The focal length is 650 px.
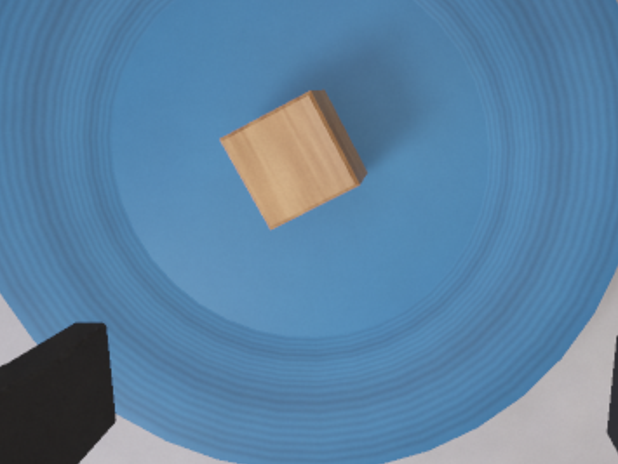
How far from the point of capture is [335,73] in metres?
0.223

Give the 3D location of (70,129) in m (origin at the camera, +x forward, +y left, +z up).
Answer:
(0.239, 0.080, 0.035)

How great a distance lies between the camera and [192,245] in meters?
0.246

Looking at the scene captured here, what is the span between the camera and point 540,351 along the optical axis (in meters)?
0.221

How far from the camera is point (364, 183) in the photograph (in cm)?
23.0

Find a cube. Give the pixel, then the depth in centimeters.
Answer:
(295, 157), 20.0 centimeters

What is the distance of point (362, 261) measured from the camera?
0.236 meters

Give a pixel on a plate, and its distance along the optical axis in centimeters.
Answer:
(255, 13), 22.4 centimeters

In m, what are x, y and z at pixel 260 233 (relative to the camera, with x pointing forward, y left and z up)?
(0.240, 0.017, -0.001)

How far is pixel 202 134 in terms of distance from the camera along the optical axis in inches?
9.28

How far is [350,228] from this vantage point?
234 mm

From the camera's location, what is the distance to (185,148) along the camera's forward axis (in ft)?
0.781
